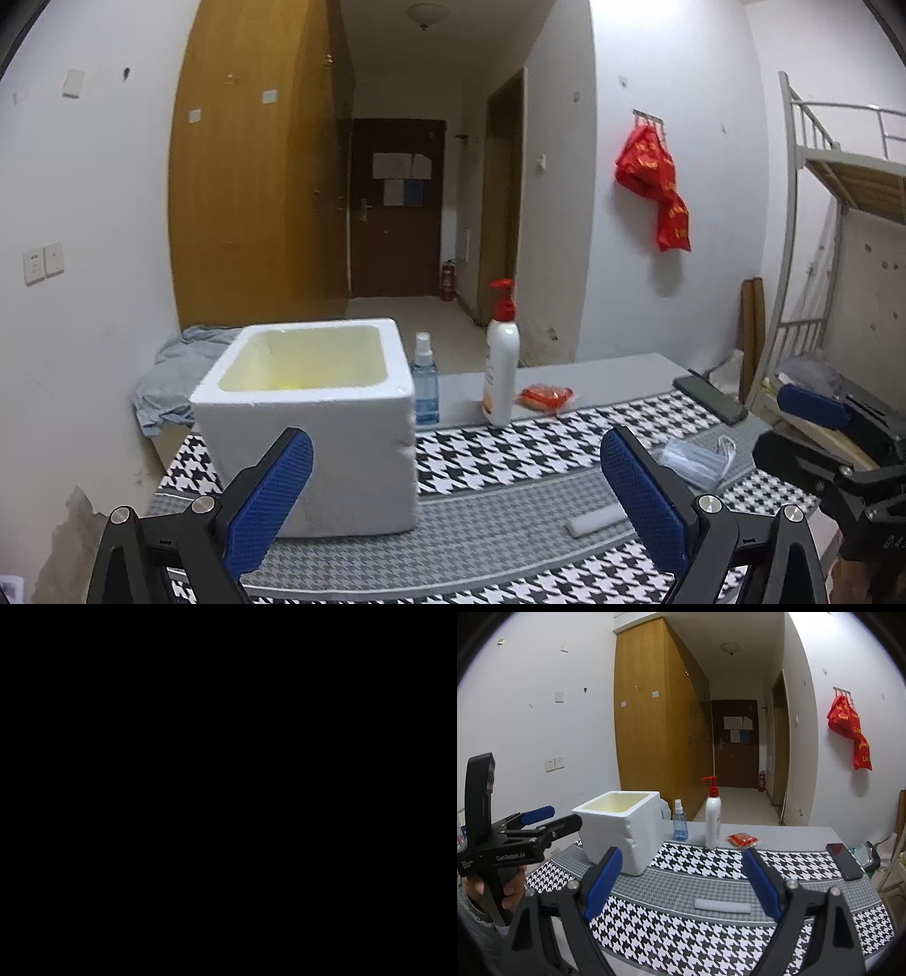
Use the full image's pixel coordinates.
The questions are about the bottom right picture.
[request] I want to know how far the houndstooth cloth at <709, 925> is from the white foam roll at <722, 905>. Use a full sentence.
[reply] The houndstooth cloth at <709, 925> and the white foam roll at <722, 905> sit about 0.047 m from each other.
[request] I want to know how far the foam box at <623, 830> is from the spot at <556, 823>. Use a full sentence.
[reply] The foam box at <623, 830> and the spot at <556, 823> sit about 0.203 m from each other.
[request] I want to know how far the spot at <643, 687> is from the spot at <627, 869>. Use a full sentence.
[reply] The spot at <643, 687> and the spot at <627, 869> sit about 1.601 m from each other.
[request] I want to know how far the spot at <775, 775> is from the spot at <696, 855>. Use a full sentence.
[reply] The spot at <775, 775> and the spot at <696, 855> sit about 2.637 m from each other.
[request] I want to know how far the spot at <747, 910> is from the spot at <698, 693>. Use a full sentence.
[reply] The spot at <747, 910> and the spot at <698, 693> sit about 2.853 m from each other.
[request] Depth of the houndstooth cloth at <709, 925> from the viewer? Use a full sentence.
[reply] The houndstooth cloth at <709, 925> is at a depth of 0.240 m.
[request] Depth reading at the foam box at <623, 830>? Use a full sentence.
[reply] The foam box at <623, 830> sits 0.332 m from the camera.
